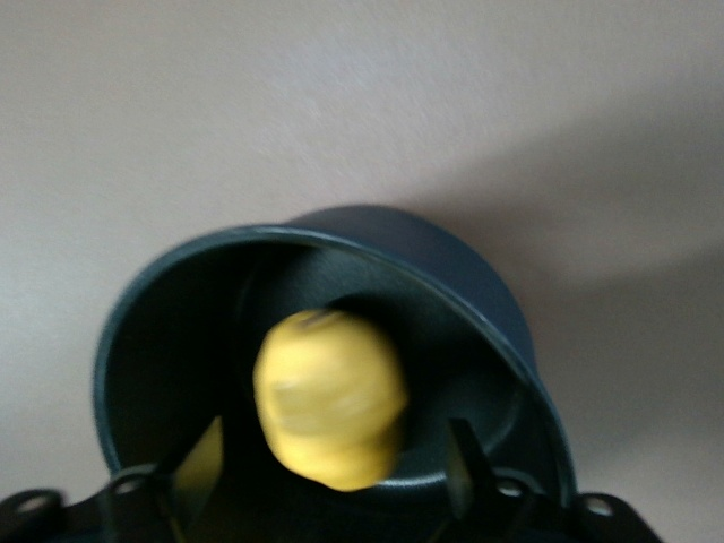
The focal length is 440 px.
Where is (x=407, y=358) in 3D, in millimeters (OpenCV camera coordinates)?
(20, 40, 209)

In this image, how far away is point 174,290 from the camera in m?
0.162

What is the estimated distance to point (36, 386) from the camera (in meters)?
0.293

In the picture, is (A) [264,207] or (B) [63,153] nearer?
(A) [264,207]

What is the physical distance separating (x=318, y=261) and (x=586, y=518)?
146 millimetres

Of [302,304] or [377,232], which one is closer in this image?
[377,232]

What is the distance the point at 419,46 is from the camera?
0.176m

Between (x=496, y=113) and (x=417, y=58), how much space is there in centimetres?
3.9

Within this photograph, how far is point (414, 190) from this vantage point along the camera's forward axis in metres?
0.193

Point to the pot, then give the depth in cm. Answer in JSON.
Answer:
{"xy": [499, 328], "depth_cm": 11.5}

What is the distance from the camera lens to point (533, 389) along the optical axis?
113mm

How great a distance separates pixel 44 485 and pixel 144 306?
0.270 m

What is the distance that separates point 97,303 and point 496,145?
9.44 inches

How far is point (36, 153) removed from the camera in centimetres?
24.3

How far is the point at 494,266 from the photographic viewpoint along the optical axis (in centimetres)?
19.1

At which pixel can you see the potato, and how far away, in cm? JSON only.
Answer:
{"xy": [330, 398], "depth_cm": 16.4}

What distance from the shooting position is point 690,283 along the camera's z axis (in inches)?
6.76

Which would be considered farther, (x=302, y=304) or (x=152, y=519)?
(x=302, y=304)

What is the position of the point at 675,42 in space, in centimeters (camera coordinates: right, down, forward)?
(10.9, -8.1, 15.3)
